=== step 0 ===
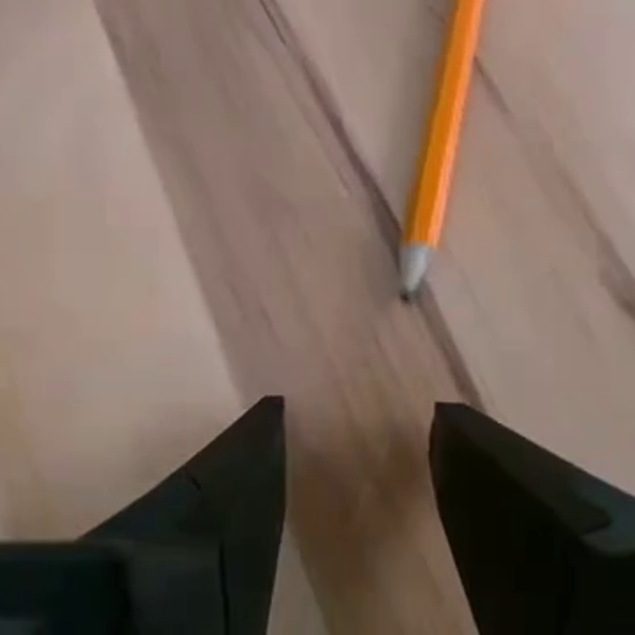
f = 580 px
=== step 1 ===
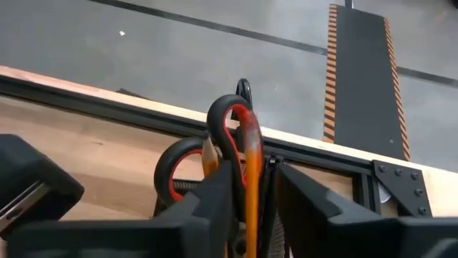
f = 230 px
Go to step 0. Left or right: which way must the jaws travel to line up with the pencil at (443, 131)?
right

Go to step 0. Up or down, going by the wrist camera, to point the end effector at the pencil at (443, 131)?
up

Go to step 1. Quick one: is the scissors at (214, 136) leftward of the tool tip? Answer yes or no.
yes

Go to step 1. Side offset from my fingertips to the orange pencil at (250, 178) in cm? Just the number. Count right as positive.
-0.3

